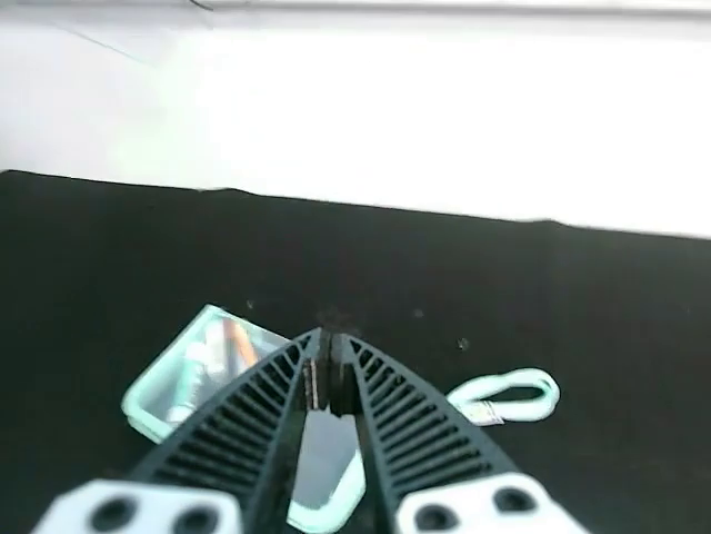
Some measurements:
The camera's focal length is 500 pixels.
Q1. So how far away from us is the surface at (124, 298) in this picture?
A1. about 52.6 centimeters

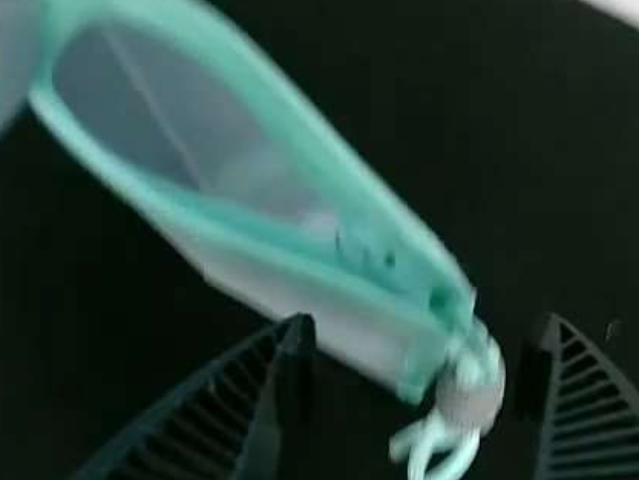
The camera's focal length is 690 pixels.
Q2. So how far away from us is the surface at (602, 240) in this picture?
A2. about 36.7 centimeters

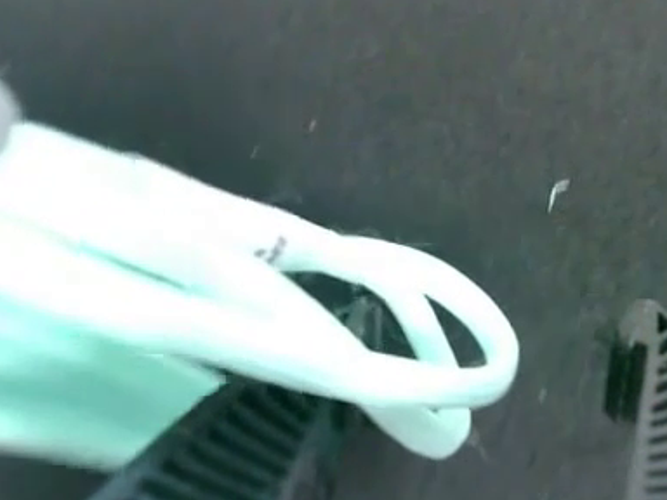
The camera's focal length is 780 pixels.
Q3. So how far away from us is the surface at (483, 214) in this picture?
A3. about 22.2 centimeters

